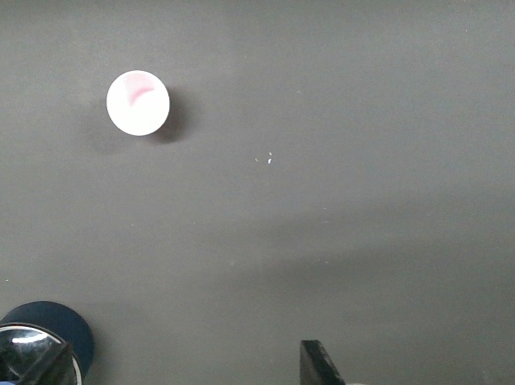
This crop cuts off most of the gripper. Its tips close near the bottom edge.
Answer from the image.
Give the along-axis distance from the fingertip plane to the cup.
14.5 inches
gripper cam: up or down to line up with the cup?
Up
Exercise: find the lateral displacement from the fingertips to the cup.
3.5 inches left
